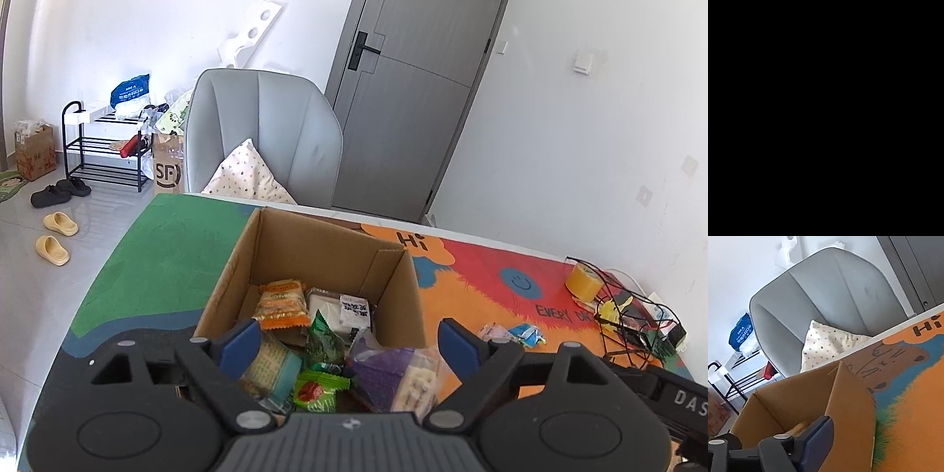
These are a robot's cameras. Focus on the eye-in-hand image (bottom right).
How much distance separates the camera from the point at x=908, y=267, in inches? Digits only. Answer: 72.8
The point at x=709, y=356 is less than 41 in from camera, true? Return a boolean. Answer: False
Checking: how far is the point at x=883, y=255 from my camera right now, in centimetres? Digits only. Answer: 183.4
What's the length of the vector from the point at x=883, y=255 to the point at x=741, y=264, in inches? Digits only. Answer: 38.4
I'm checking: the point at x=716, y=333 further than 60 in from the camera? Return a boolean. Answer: True
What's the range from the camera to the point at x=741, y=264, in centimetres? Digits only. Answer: 199.7
